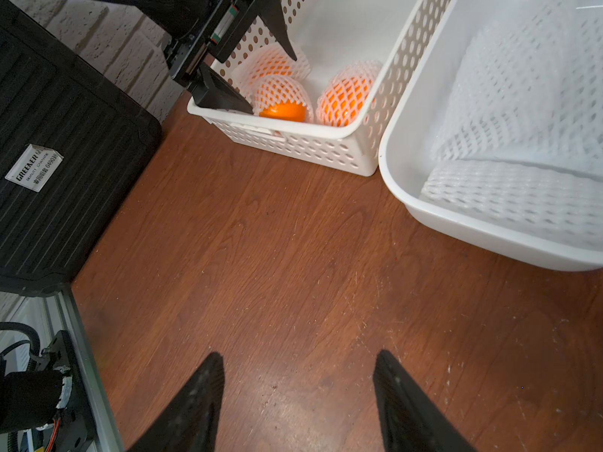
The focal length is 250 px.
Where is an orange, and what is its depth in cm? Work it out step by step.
Pixel: (291, 112)
Opposite edges: (267, 108), (305, 113)
Size in pixels = sqrt((305 - 267)^2 + (113 - 108)^2) = 38 px
True size ≈ 4.3 cm
Distance = focal length * true size / size in pixels = 250 * 4.3 / 38 = 28.3 cm
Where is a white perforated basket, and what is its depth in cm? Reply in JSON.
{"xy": [343, 32], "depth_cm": 35.2}
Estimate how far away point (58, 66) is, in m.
0.376
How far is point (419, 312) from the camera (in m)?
0.198
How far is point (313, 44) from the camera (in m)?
0.375
